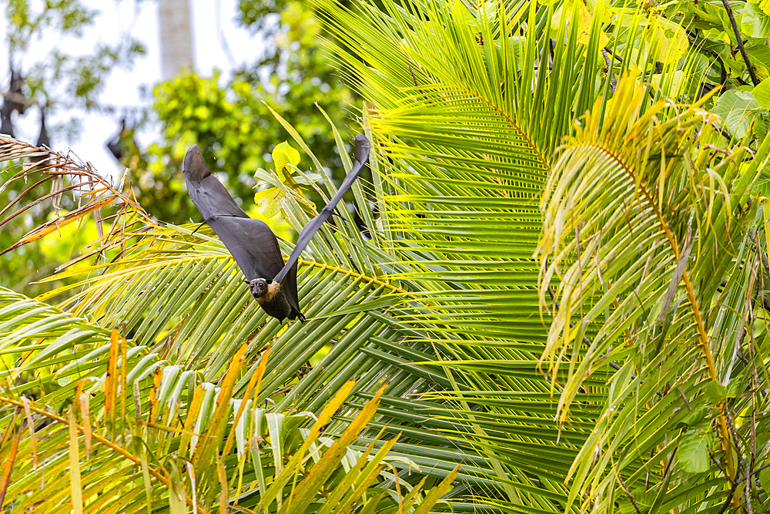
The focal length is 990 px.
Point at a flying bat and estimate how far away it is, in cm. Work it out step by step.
Pixel: (259, 234)
Opposite edges: (185, 156), (304, 320)
Span in pixels = √((304 - 185)² + (320 - 156)²) = 203 px
Actual span ≈ 55.0 cm
Distance from the camera = focal length × actual span / span in pixels = 990 × 55.0 / 203 = 268.2 cm
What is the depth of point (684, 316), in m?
2.273
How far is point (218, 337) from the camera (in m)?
3.022
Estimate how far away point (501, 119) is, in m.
2.550
